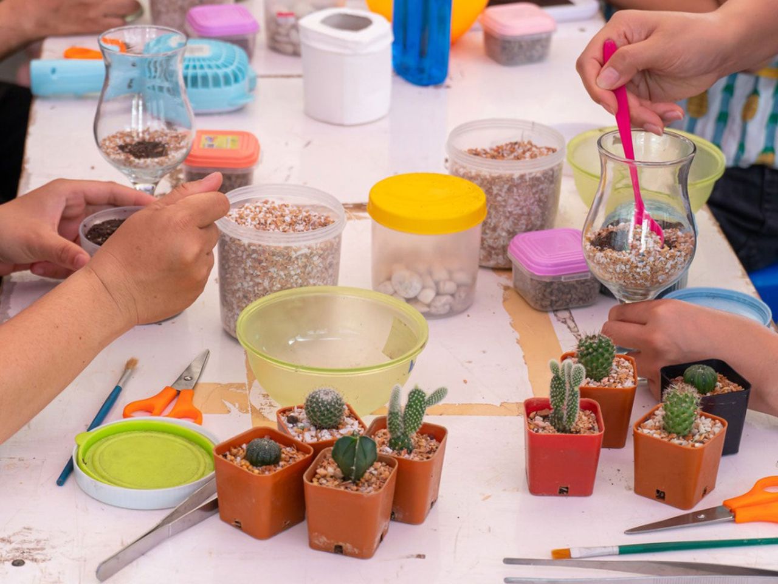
Looking at the picture, what's the actual width of the glass goblet with soil located at 617,225?
=> 82 millimetres.
Looking at the picture, what's the actual width of the clear plastic container with gravel located at 275,244?
=> 99 millimetres.
Give me the depth of the yellow-green plastic bowl located at 332,344.
=> 1160 millimetres.
